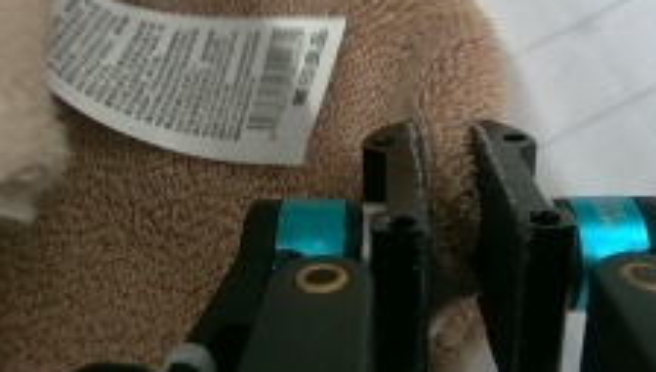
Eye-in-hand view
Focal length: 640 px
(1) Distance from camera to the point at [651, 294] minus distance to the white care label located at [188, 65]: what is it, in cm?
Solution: -5.5
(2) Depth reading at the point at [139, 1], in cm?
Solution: 13.1
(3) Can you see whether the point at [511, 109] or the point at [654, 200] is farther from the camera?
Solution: point at [511, 109]
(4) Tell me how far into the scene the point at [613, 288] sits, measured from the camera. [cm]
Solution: 6.4
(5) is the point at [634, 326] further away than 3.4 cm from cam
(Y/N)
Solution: Y
